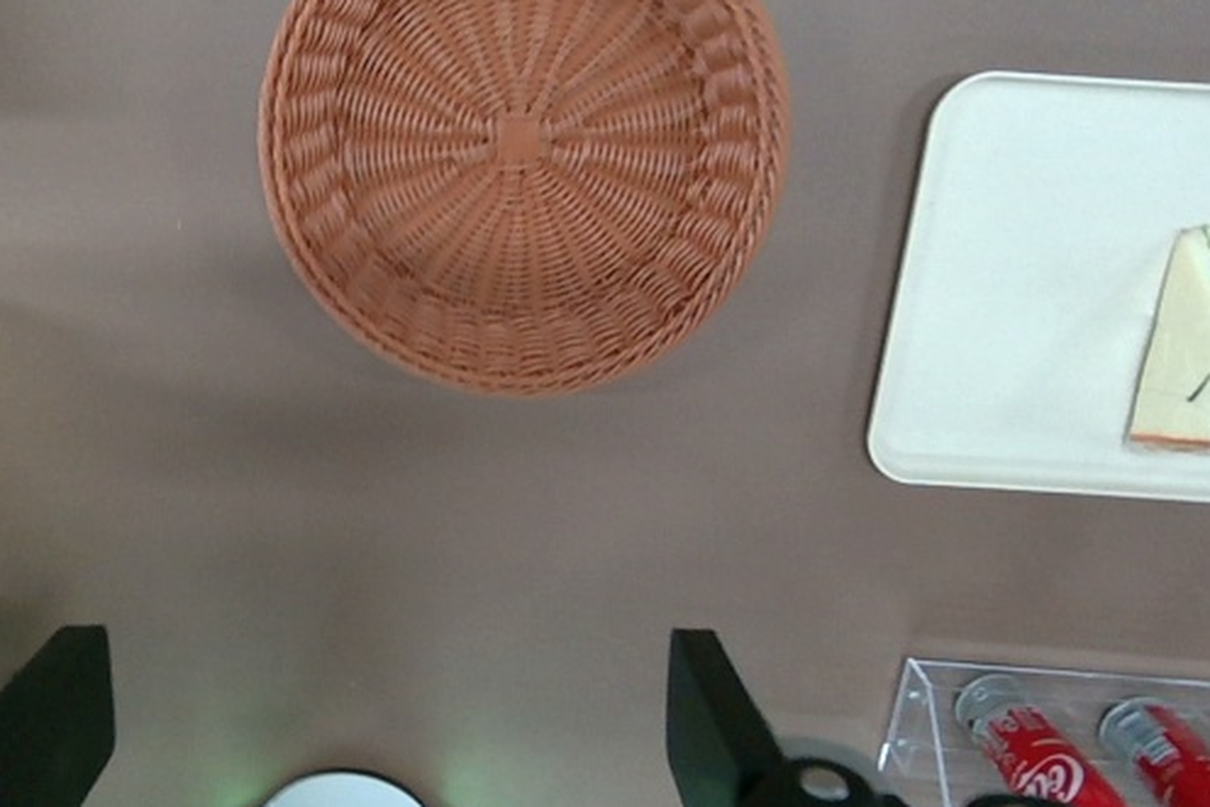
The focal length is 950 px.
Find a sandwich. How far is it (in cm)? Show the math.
Position in the image: (1189, 342)
Opposite edges: (1184, 230), (1184, 447)
Size in the image = 447 - 230 = 217 px
Real size ~ 13.8 cm
Depth = focal length * real size / size in the image = 950 * 13.8 / 217 = 60.4 cm
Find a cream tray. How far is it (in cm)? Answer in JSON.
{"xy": [1023, 281], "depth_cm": 59.6}
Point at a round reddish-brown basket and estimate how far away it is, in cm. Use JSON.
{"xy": [520, 120], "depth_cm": 56.3}
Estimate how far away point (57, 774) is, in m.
0.13
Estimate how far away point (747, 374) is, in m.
0.62
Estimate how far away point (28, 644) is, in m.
0.70
